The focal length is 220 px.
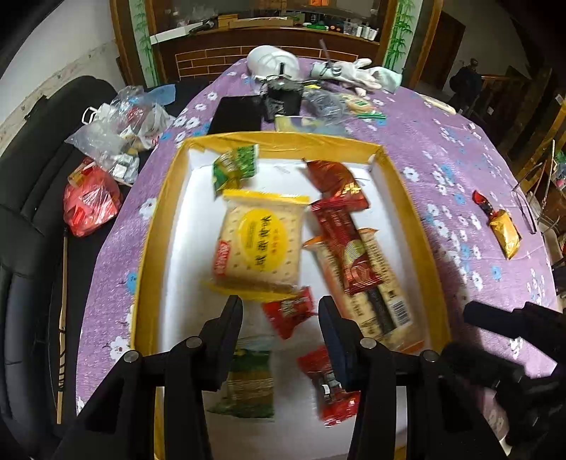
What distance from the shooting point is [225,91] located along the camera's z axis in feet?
1.081

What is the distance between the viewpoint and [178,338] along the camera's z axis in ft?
0.491

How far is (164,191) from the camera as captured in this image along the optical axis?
0.557 ft

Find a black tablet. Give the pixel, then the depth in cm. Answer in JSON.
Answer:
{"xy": [237, 113], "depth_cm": 28.9}

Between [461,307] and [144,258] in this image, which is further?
[461,307]

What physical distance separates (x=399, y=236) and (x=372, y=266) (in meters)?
0.069

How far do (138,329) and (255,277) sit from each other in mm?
96

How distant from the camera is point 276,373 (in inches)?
5.68

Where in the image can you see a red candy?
(483, 203)

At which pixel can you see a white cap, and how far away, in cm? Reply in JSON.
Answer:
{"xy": [272, 61], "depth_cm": 29.5}

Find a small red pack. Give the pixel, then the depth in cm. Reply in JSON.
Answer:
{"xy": [290, 312], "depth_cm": 15.6}

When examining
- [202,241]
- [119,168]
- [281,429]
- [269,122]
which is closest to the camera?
[281,429]

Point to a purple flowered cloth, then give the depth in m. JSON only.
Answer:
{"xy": [442, 149], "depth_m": 0.316}

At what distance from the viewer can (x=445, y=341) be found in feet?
0.408

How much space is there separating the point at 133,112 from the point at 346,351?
1.065 metres

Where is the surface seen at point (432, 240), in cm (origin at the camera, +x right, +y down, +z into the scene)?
(16.2, -0.4, 19.1)

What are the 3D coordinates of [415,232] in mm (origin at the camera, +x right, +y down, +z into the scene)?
(128, -11, 177)

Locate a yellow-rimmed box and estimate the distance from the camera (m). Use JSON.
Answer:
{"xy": [283, 141], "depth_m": 0.219}

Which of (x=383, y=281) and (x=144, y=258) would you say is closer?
(x=144, y=258)

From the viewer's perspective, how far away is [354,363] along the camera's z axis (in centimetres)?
6.9

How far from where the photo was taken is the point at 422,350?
0.148 m

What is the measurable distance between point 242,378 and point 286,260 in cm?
9.6

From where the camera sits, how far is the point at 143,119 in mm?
666
